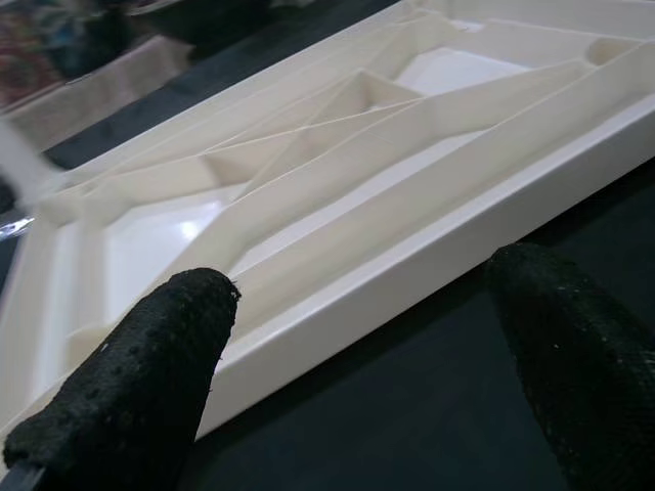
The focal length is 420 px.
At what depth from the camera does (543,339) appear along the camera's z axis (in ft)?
0.25

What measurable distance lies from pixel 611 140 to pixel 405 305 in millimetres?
109

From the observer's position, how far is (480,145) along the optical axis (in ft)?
0.58

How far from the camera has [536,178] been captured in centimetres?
16.7

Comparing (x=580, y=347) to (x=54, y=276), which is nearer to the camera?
(x=580, y=347)

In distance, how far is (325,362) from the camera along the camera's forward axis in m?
0.17

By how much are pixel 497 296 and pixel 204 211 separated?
0.716 feet

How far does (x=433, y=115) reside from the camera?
0.753 feet

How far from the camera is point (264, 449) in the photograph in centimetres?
15.6

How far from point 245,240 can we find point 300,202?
0.118 feet

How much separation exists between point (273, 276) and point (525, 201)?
10.7cm

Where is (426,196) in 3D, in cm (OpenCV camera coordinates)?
(3.9, -2.0, 17.7)

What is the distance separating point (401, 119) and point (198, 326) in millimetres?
180

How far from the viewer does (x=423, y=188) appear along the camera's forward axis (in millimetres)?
177

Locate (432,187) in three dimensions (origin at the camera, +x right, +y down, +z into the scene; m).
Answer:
(0.041, -0.024, 0.176)

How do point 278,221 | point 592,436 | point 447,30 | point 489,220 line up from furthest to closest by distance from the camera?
point 447,30
point 278,221
point 489,220
point 592,436

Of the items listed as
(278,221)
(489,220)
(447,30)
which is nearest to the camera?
(489,220)

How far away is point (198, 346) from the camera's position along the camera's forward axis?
3.10 inches

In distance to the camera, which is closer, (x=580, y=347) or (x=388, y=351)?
(x=580, y=347)

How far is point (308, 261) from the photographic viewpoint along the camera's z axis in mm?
175

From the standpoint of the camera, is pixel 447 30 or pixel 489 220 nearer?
pixel 489 220

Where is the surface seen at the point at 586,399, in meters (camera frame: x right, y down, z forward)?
(0.041, 0.025, 0.067)

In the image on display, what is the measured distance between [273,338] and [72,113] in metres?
1.02
